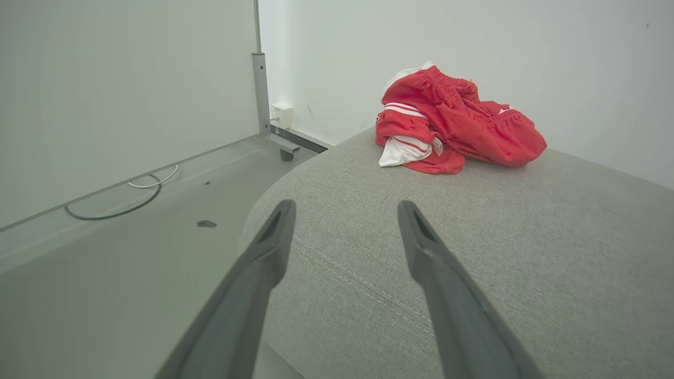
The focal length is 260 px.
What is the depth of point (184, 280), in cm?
57.9
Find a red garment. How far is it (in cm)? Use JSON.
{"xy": [483, 135], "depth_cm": 32.3}
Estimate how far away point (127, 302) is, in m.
0.523
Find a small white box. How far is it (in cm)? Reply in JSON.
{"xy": [281, 108], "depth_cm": 107.2}
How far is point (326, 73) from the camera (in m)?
0.927
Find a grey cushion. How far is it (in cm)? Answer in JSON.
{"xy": [553, 227], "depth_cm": 26.9}
